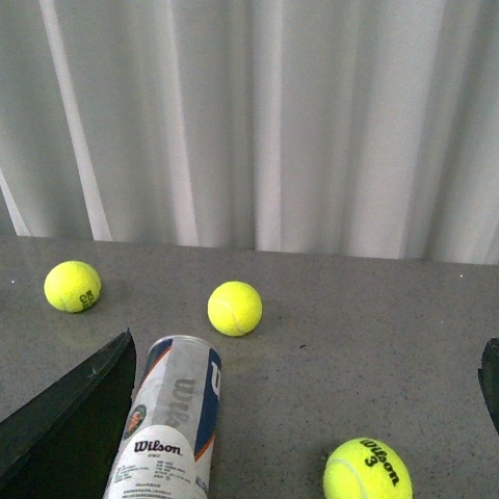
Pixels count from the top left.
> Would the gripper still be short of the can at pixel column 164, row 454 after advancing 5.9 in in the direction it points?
no
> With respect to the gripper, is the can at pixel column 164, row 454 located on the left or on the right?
left
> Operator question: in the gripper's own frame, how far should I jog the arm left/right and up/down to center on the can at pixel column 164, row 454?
left 3.3 in, down 8.3 in
